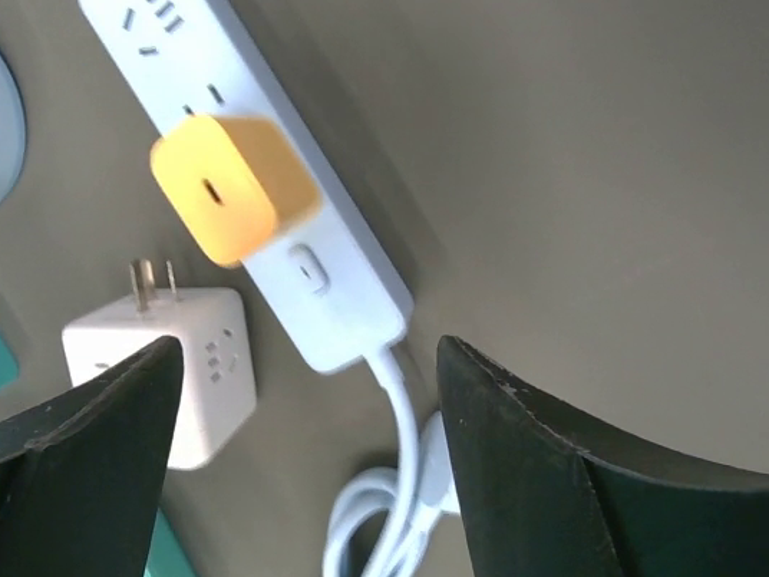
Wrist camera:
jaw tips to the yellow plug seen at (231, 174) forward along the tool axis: 4 cm.
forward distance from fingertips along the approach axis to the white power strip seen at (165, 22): 12 cm.
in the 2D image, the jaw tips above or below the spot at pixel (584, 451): Above.
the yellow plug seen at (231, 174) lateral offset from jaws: Left 2 cm.
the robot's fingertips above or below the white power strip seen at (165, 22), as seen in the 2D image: Below.
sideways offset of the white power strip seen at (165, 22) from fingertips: Left 5 cm.
